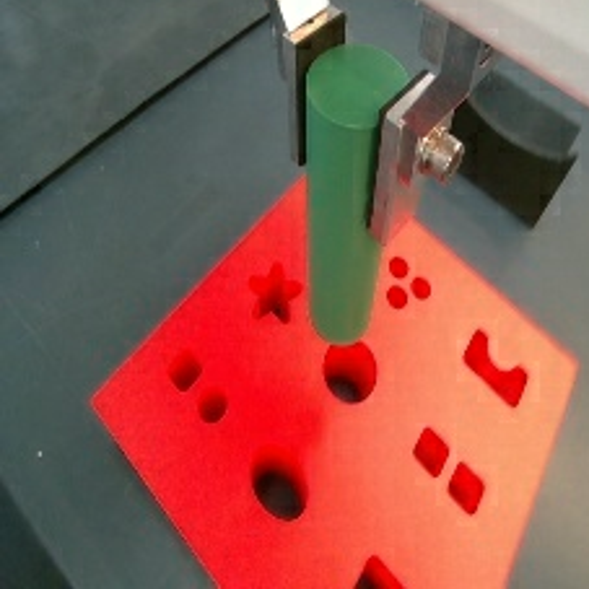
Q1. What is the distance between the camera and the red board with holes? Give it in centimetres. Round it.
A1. The camera is separated from the red board with holes by 25 cm.

